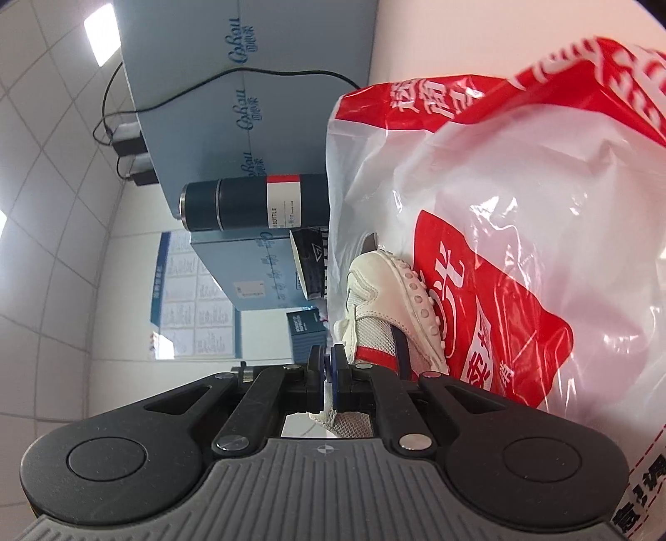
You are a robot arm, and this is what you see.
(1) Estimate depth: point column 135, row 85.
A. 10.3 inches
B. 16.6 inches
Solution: A.
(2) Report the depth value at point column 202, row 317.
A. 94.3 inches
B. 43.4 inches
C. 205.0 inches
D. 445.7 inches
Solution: A.
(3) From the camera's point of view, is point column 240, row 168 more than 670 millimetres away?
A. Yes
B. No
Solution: B.
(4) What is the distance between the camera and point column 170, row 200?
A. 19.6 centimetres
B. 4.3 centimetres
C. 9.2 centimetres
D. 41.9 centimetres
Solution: D.
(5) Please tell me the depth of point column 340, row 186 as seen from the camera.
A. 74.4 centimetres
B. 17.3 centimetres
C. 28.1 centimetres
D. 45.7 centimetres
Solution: C.
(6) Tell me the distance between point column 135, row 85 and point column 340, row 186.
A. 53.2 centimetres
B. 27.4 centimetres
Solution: B.
